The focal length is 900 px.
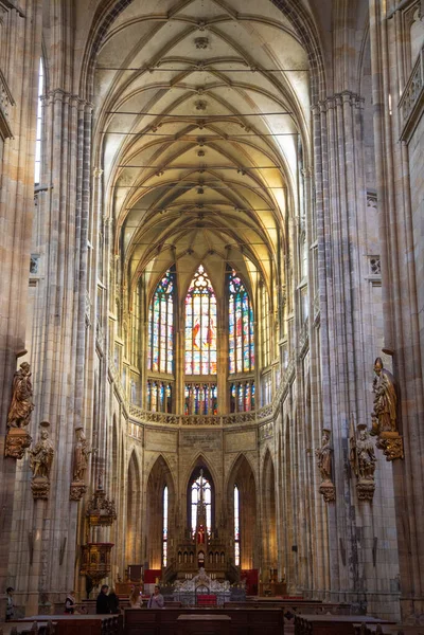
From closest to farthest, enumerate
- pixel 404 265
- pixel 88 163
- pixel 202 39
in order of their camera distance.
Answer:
1. pixel 404 265
2. pixel 88 163
3. pixel 202 39

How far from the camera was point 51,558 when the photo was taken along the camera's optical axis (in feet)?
80.6

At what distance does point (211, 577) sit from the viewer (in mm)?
47531

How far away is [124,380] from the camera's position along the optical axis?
48.0m

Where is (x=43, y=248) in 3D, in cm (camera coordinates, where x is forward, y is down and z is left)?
(2627, -203, 491)

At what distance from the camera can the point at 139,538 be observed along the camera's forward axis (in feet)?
163

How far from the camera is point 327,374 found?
90.7 feet

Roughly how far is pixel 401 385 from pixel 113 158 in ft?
80.1

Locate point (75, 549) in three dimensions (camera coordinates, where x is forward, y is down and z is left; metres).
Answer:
(28.30, 7.32, 4.29)

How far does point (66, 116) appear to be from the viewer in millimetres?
28047

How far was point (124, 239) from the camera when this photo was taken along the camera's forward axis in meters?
47.4

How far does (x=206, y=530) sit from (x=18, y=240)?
34.5 metres

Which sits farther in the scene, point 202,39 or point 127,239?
point 127,239

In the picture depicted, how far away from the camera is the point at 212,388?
54281 millimetres

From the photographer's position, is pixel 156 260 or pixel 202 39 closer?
pixel 202 39

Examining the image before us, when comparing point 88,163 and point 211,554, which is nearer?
point 88,163

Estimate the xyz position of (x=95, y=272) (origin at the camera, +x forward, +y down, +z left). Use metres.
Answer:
(34.00, -1.70, 4.39)

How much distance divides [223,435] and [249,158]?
17832 millimetres

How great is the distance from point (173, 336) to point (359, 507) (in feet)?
102

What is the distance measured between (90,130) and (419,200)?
15.6 metres

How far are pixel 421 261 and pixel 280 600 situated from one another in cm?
1672

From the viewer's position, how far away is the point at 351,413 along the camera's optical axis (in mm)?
25734

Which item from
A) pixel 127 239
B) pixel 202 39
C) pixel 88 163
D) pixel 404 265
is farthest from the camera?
pixel 127 239
